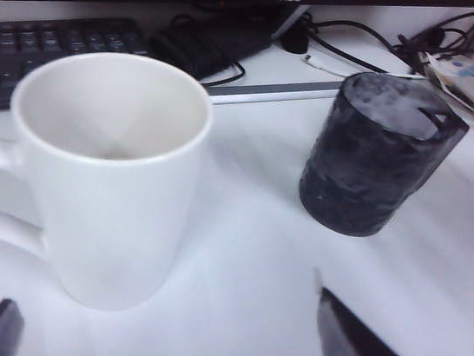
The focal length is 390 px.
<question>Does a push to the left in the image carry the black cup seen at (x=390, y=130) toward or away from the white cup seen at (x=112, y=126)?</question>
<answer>toward</answer>
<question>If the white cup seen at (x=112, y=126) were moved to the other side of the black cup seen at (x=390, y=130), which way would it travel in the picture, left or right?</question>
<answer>right</answer>
